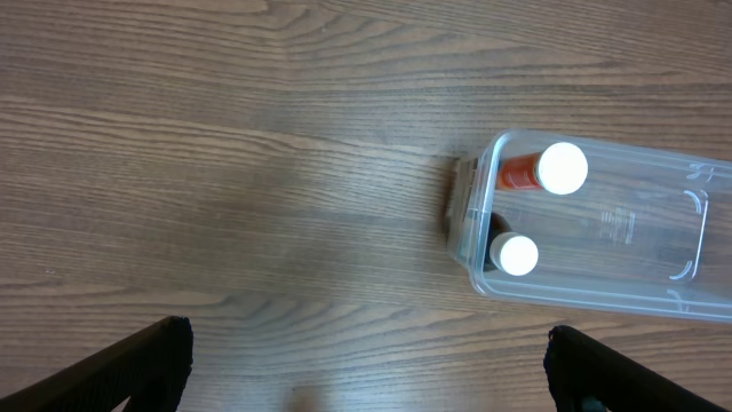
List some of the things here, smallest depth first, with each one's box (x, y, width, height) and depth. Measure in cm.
orange bottle with white cap: [496, 142, 92, 53], 24.5 cm
dark bottle with white cap: [484, 213, 55, 63], 27.1 cm
clear plastic container: [446, 129, 286, 193], 41.2 cm

